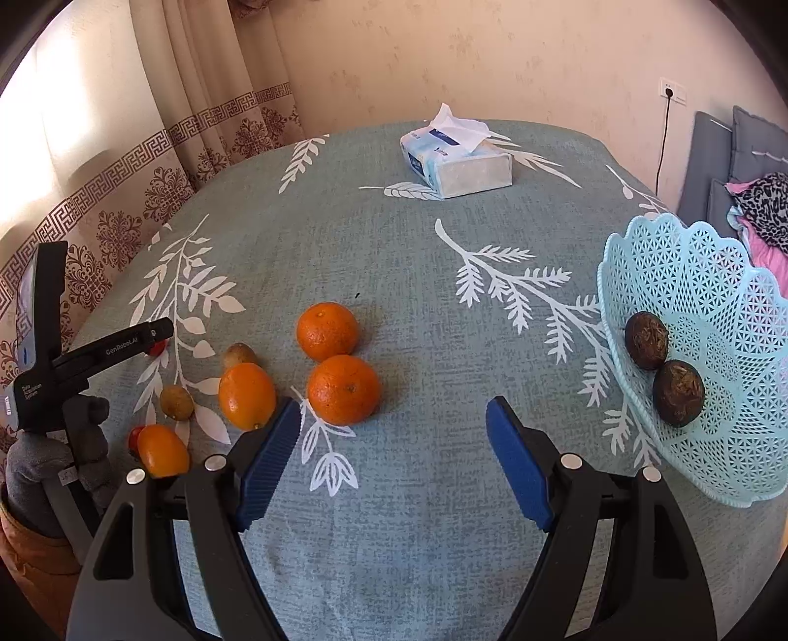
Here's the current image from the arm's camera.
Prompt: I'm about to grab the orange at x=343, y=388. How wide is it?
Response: 38 millimeters.

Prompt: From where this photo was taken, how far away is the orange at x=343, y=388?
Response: 149 millimeters.

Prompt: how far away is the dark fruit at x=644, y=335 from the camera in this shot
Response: 134 millimeters.

